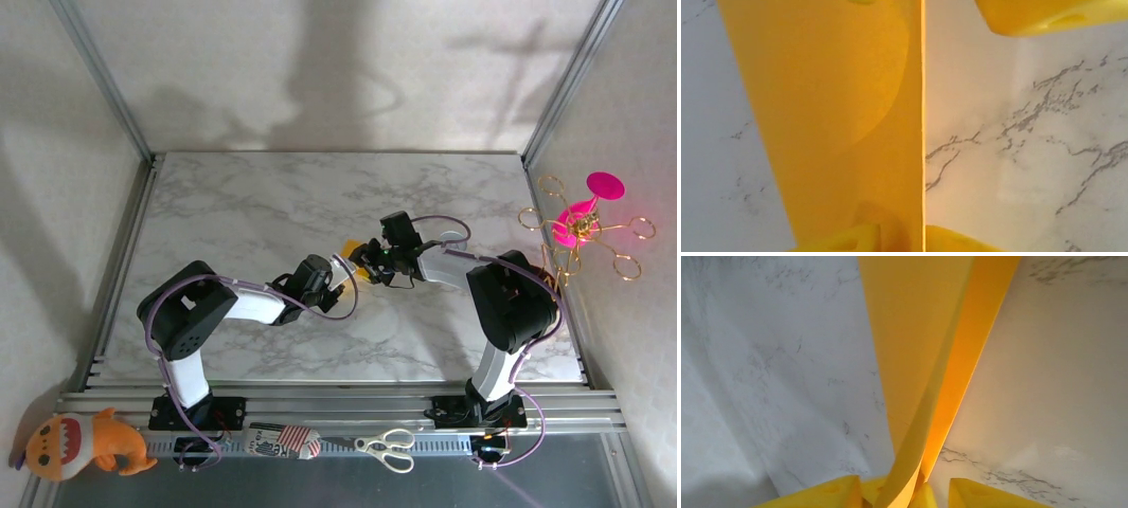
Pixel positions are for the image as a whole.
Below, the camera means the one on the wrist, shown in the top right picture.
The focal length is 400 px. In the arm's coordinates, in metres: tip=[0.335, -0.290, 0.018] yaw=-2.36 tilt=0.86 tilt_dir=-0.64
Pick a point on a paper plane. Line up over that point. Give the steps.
Paper plane: at (826, 83)
Where the gripper would land: (899, 246)
Error right in the picture ≈ -0.023 m
Error up in the picture ≈ 0.047 m
Picture right, in the arm's axes = (cos(yaw), sin(yaw)) = (cos(-2.36), sin(-2.36)) = (-0.710, -0.704)
Picture up, in the arm's axes = (-sin(yaw), cos(yaw)) = (0.704, -0.710)
Move = error right * picture right + error up * picture up = -0.023 * (-0.710, -0.704) + 0.047 * (0.704, -0.710) = (0.049, -0.017) m
Goal = tip + move = (0.335, -0.290) + (0.049, -0.017) = (0.384, -0.307) m
Distance to move = sqrt(0.049^2 + (-0.017)^2) = 0.052 m
Lined up already (within 0.02 m)? 0.052 >= 0.02, so no
